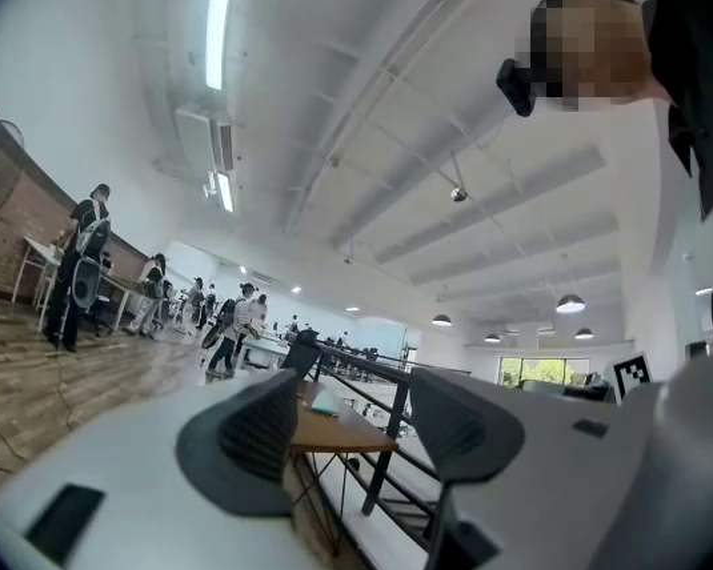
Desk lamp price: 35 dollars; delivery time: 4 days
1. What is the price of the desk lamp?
35 dollars
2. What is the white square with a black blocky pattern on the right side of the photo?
It is a printed square marker, like the ones cameras use for tracking.
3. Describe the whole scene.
A wide, bright room with a white beamed ceiling is seen past the two dark jaws of a gripper. Several people stand near tables on the left, where the floor is wooden, and a small brown table stands by a black railing in the middle. Part of a person with a blurred face is at the top right, and a window shows greenery in the background.
4. distance the distant table located at [343, 433] and pixel [503, 313]
24.5 feet
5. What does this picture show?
It shows a gripper's view of a large white-ceilinged room where several people are standing near tables.
6. Is the distant table located at [343, 433] less than 1.2 feet away from where the picture was taken? Write 1 for yes and 0 for no.
0
7. How far is pixel [523, 212] from where the picture was taken?
9.2 feet
